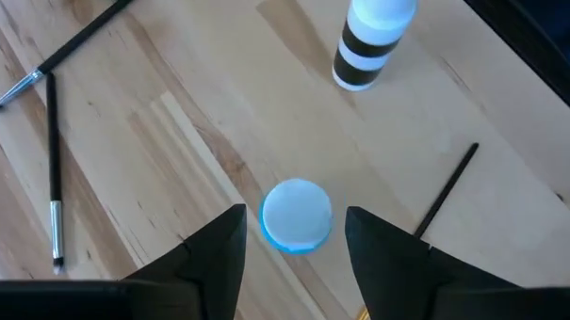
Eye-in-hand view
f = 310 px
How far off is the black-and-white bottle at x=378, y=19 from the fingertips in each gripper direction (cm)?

right: 4.4; up: 7.6; forward: 7.3

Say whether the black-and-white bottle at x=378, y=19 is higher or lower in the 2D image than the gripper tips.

higher

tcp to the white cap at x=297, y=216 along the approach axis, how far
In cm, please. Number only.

0.6

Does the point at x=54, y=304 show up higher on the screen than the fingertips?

no

